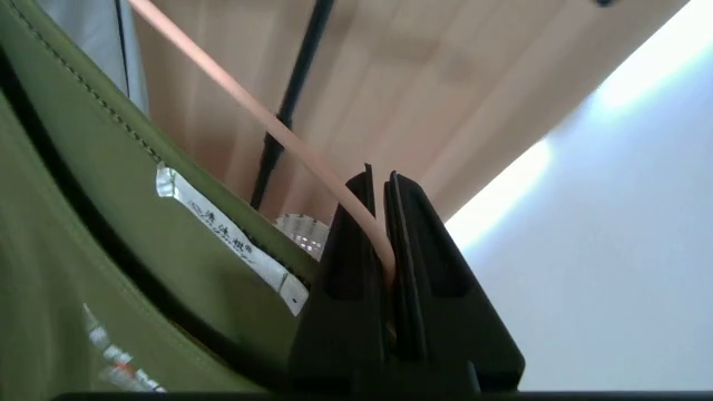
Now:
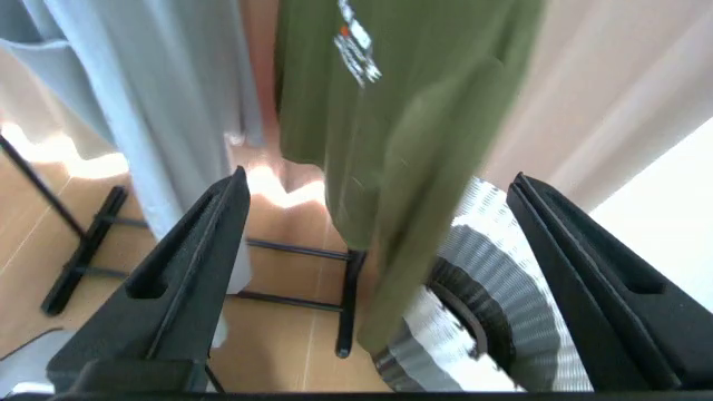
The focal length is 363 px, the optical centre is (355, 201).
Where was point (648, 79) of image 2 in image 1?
[457, 147]
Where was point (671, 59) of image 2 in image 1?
[470, 135]
